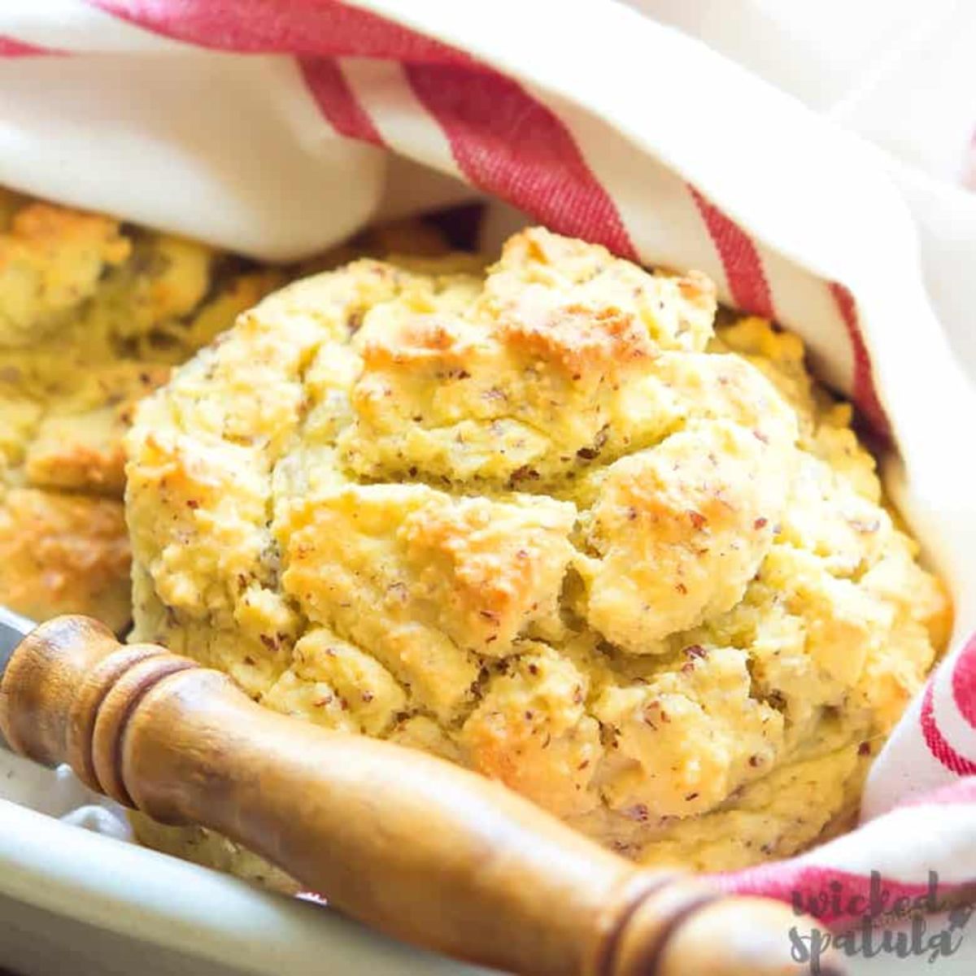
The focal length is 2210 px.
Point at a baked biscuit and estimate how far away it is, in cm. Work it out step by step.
Pixel: (542, 546)
Opposite edges: (143, 405), (922, 674)
Size in the image = √((922 − 143)² + (674 − 405)²) = 824 px
Physical size ≈ 7.2 cm
Depth = focal length × physical size / size in the image = 2210 × 7.2 / 824 = 19.3 cm
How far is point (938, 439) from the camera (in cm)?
20.8
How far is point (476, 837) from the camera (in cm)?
15.4
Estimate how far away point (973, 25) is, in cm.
22.8
